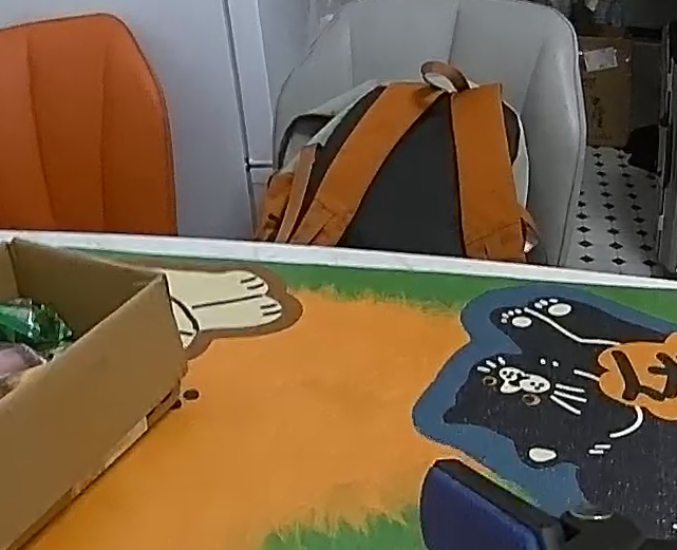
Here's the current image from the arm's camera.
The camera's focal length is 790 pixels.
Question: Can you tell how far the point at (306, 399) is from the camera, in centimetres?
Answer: 54.9 centimetres

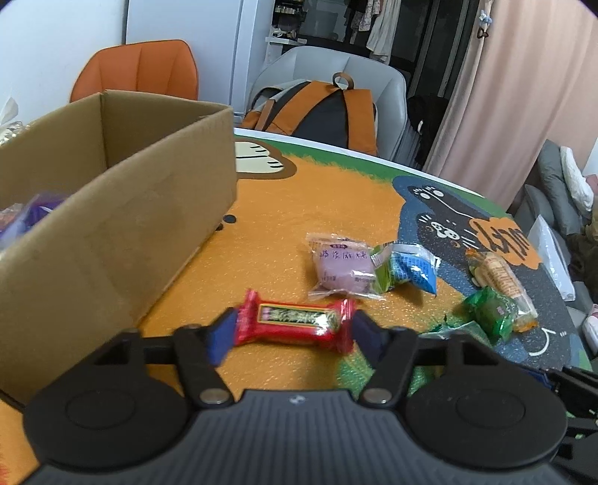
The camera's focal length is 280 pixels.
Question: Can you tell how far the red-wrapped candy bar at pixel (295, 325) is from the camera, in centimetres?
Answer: 15.3 centimetres

